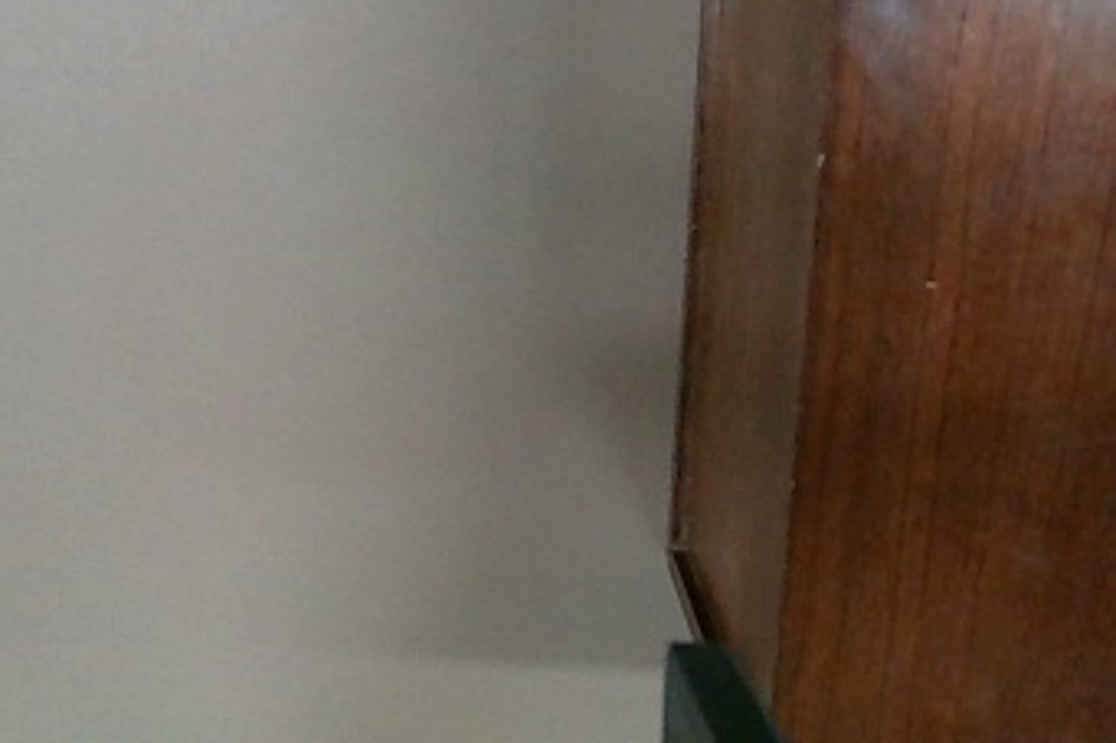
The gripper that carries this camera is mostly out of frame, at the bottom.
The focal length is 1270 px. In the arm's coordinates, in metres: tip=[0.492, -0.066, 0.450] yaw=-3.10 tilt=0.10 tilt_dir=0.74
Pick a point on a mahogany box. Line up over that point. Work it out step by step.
Mahogany box: pixel (1048, 315)
Spot straight below the gripper: (425, 212)
Gap right in the image ≈ 0.200 m
Gap up in the image ≈ -0.003 m
Image right, in the arm's axes = (cos(yaw), sin(yaw)) = (cos(-3.10), sin(-3.10)) = (-0.999, -0.042)
Image up, in the arm's axes = (-sin(yaw), cos(yaw)) = (0.042, -0.999)
Move = gap right × image right + gap up × image up = 0.200 × (-0.999, -0.042) + (-0.003) × (0.042, -0.999) = (-0.200, -0.005) m
Target = tip + move = (0.492, -0.066) + (-0.200, -0.005) = (0.292, -0.071) m
Length of the move = √((-0.200)² + (-0.005)²) = 0.200 m
Already lined up (within 0.02 m)? 0.200 ≥ 0.02, so no
